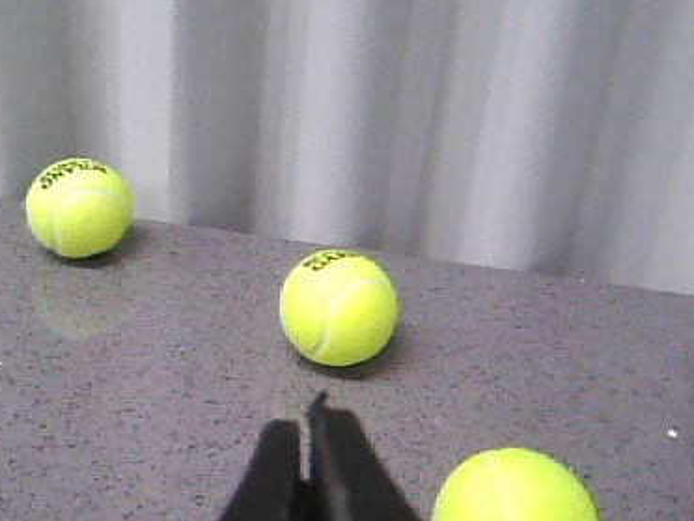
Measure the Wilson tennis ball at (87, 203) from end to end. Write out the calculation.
Physical size ≈ 6.7 cm
Edges: (29, 223), (128, 190)
Size in the image = √((128 − 29)² + (223 − 190)²) = 104 px
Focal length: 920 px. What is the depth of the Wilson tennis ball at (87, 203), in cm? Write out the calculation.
Distance = focal length × physical size / size in the image = 920 × 6.7 / 104 = 59.3 cm
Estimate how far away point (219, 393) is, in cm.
50.3
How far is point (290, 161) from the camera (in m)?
0.687
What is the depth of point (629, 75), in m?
0.637
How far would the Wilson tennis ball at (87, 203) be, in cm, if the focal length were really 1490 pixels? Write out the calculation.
Distance = focal length × physical size / size in the image = 1490 × 6.7 / 104 = 96.0 cm
